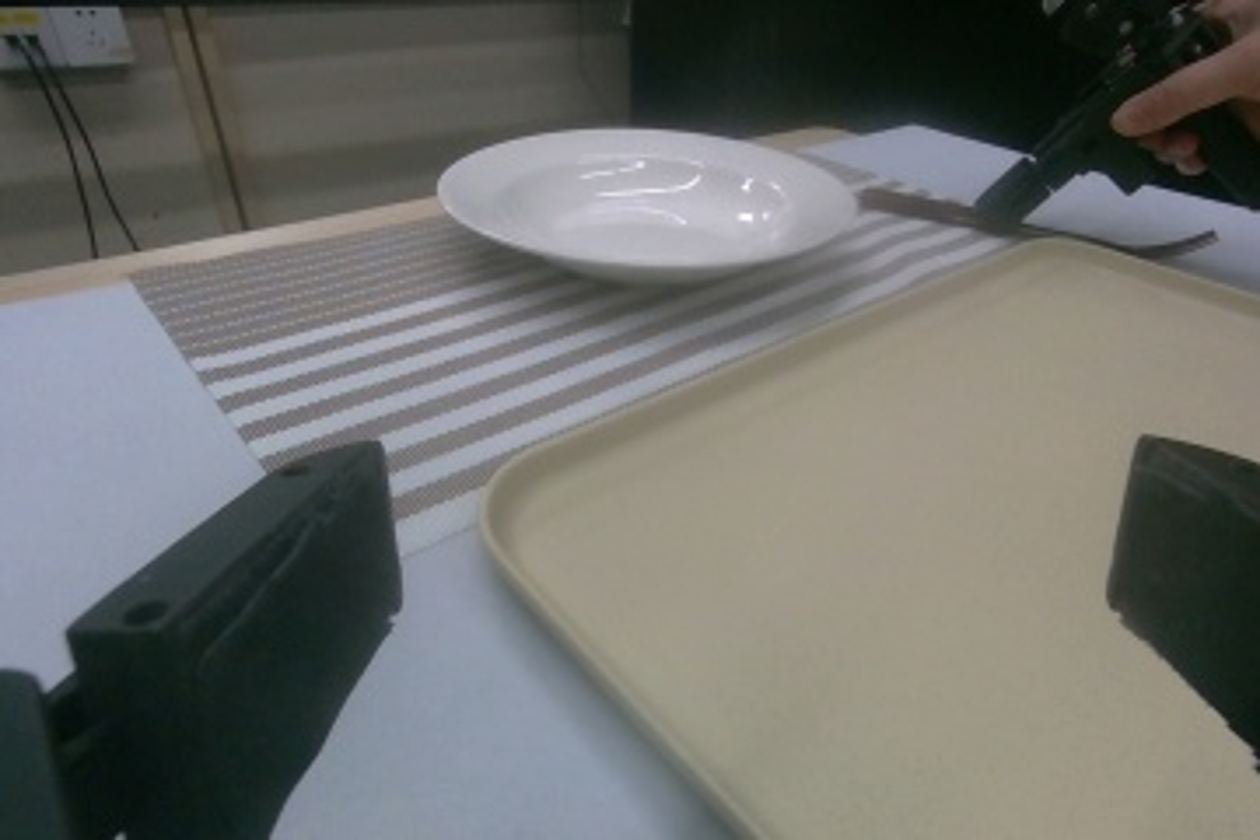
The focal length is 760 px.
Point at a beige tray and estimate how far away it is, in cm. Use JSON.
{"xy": [806, 547], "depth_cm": 22.2}
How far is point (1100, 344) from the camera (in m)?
0.339
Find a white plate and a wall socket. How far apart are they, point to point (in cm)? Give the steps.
White plate: pixel (642, 204), depth ≈ 44.4 cm
Wall socket: pixel (78, 50), depth ≈ 109.2 cm
Difference across the image ≈ 93.9 cm
Depth difference = 109.2 - 44.4 = 64.8 cm
Distance = sqrt(difference across the image^2 + depth difference^2) = sqrt(93.9^2 + 64.8^2) = 114.1 cm
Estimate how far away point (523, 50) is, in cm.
155.2
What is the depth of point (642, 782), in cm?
16.3
